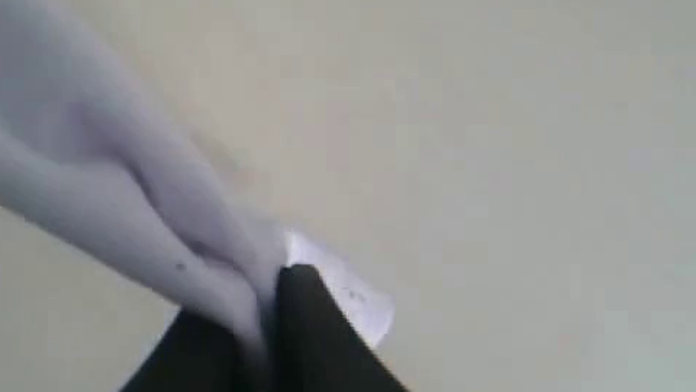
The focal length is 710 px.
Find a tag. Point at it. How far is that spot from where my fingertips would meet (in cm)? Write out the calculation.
Where the fingertips would meet: pixel (263, 321), depth ≈ 12.0 cm
Tag: pixel (367, 308), depth ≈ 34.2 cm
Forward = object depth - fingertip depth = 34.2 - 12.0 = 22.2 cm
Right of the fingertips ≈ 5.2 cm
Down from the fingertips ≈ 5.6 cm
Total distance = √(forward² + right² + down²) = √(22.2² + 5.2² + 5.6²) = 23.5 cm
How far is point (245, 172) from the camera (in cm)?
35.3
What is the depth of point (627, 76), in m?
0.368
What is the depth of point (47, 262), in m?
0.343
